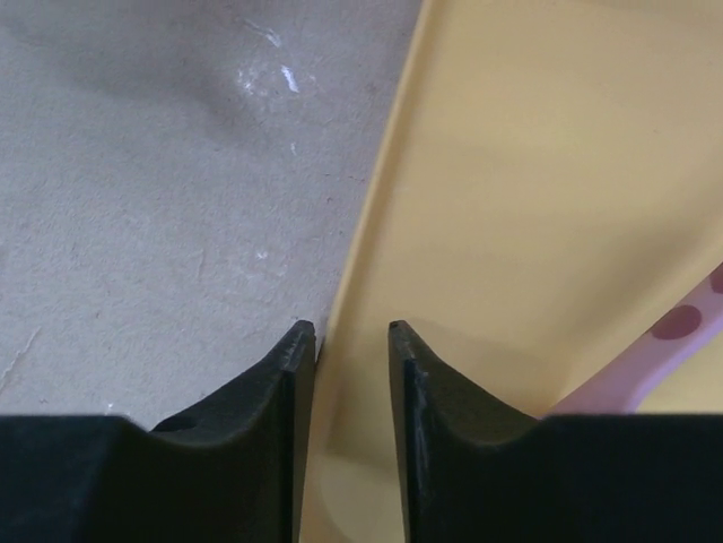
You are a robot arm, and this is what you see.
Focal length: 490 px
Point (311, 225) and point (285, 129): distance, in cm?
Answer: ~3.3cm
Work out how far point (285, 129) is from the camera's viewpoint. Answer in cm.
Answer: ~16.2cm
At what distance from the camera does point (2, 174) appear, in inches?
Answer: ~6.5in
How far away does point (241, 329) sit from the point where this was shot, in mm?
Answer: ~163mm
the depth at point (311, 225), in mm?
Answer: ~162mm
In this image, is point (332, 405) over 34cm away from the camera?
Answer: no
